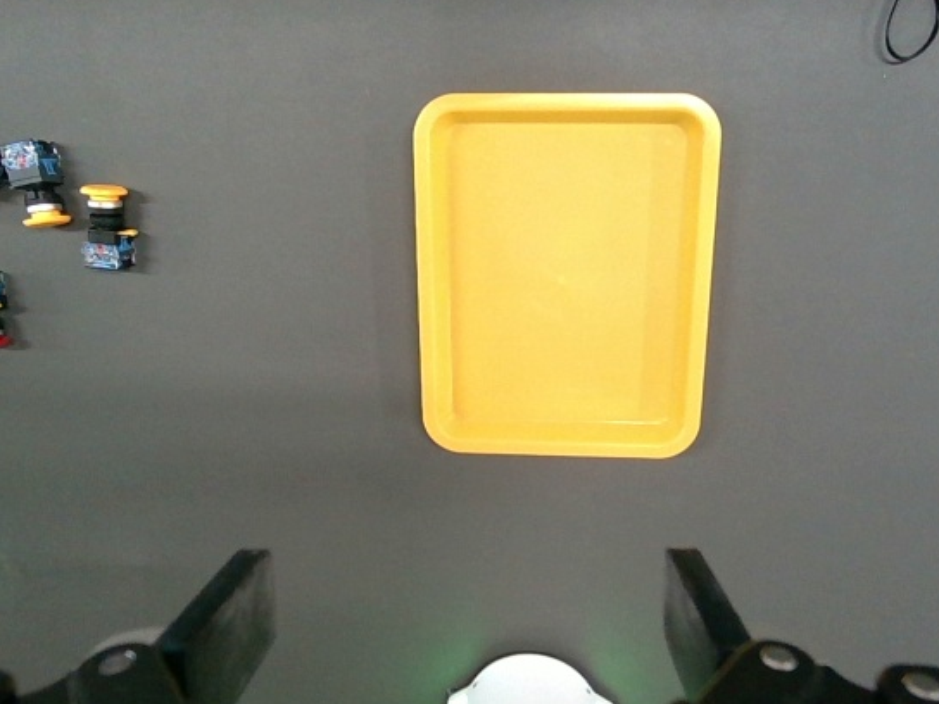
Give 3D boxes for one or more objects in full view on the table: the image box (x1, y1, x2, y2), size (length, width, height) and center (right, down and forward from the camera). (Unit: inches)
yellow plastic tray: [414, 93, 720, 457]; [13.1, 10.4, 1.1]; [3.4, -2.5, 24.3] in

